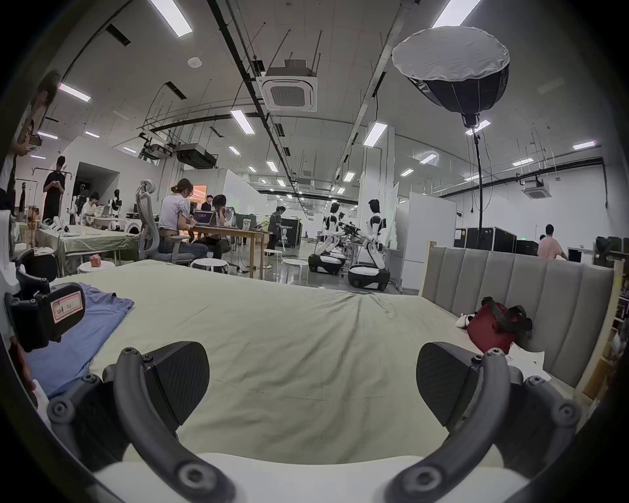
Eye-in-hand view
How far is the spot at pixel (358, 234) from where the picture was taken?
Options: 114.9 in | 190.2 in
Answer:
114.9 in
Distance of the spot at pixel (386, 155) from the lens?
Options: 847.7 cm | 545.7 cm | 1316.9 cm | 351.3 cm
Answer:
545.7 cm
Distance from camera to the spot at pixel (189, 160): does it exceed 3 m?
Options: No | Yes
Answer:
Yes
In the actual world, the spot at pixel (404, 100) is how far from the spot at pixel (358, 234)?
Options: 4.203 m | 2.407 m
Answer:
4.203 m
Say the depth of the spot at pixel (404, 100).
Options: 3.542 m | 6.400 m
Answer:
3.542 m
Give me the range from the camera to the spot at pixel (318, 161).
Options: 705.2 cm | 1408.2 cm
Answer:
705.2 cm
